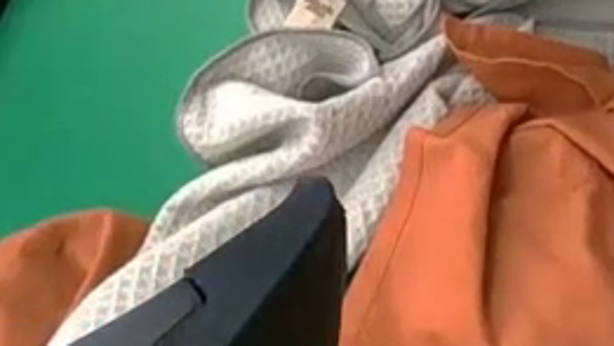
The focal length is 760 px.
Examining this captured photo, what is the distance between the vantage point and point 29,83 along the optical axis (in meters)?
0.588

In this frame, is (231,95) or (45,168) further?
(45,168)

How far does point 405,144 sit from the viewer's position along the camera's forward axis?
38.0 cm

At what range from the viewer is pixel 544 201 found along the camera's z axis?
0.350m

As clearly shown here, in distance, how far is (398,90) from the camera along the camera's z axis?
411 millimetres

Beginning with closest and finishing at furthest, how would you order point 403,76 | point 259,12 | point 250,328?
point 250,328 → point 403,76 → point 259,12

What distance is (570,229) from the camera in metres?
0.336

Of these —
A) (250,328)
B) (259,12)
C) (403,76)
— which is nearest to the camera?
(250,328)

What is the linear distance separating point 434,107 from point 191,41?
9.23 inches

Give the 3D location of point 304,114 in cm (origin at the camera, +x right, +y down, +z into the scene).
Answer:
(0.0, -3.2, 41.6)

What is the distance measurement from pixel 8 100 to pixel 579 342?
0.439 metres

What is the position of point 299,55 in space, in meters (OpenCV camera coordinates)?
(-0.003, -0.066, 0.428)

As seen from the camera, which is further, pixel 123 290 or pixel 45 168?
pixel 45 168

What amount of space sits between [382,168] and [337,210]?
0.308m

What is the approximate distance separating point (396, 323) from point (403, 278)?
0.021 m

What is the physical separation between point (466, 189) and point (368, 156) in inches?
3.26

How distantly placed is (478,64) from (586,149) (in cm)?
7.7

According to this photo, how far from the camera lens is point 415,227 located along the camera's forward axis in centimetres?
36.7

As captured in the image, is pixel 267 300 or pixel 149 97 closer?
pixel 267 300

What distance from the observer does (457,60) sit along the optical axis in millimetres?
406

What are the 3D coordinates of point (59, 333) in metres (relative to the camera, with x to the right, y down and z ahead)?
(-0.107, 0.069, 0.366)

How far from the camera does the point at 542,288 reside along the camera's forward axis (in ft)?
1.071

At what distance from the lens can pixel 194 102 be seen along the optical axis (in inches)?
17.67
